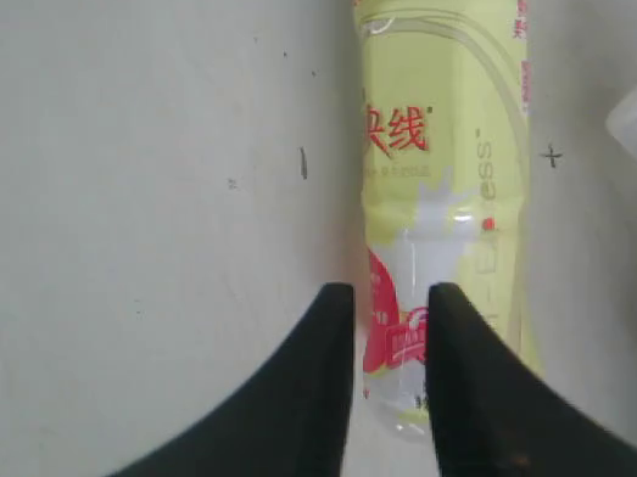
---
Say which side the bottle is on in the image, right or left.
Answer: right
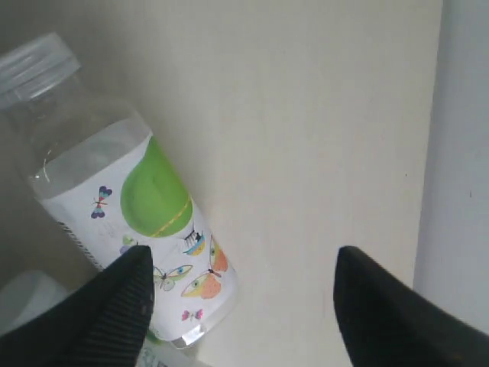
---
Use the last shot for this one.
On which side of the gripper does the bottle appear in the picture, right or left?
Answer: left
